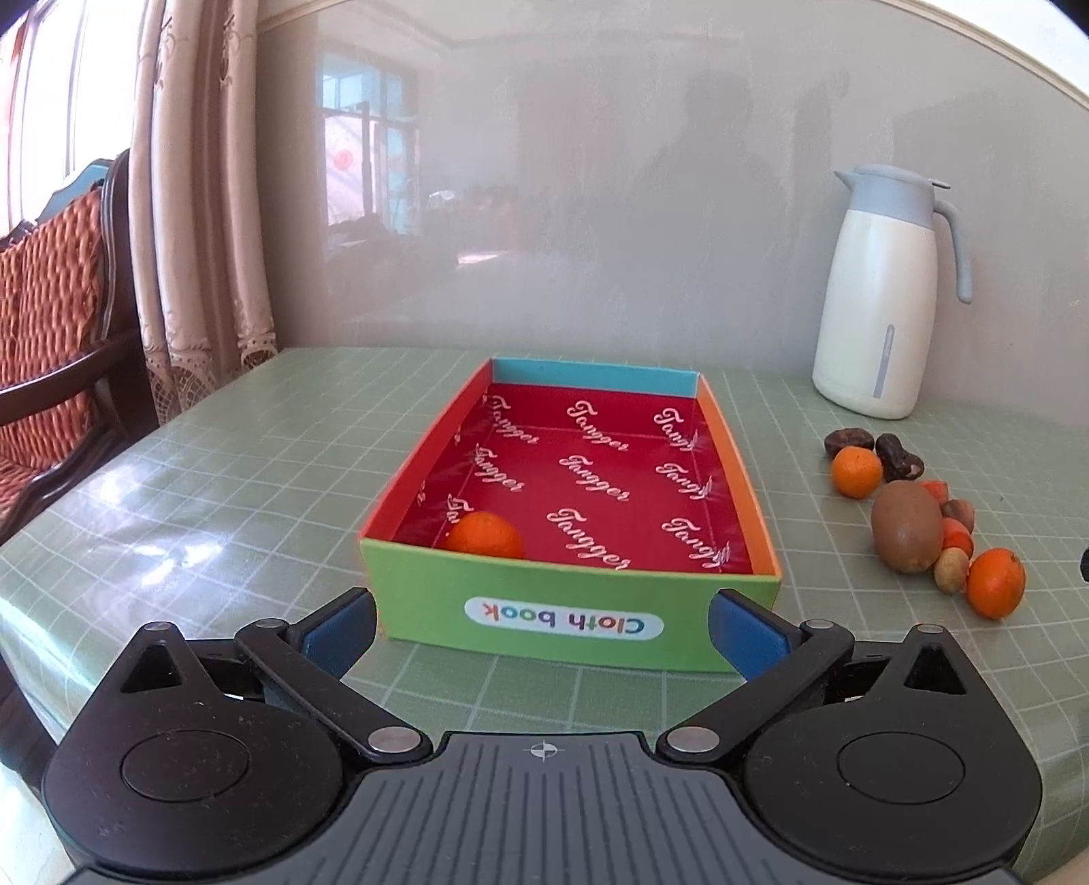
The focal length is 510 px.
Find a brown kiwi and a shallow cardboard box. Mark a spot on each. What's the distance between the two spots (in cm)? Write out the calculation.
Brown kiwi: pixel (907, 535), depth ≈ 23.2 cm
Shallow cardboard box: pixel (569, 617), depth ≈ 18.8 cm
Gap in the image plane ≈ 19.6 cm
Depth gap = 23.2 - 18.8 = 4.4 cm
Straight-line distance = sqrt(gap in the image plane^2 + depth gap^2) = sqrt(19.6^2 + 4.4^2) = 20.1 cm
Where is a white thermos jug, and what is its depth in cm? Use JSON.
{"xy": [879, 293], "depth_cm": 39.5}
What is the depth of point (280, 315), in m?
0.667
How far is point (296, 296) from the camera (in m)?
0.648
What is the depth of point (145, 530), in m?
0.267
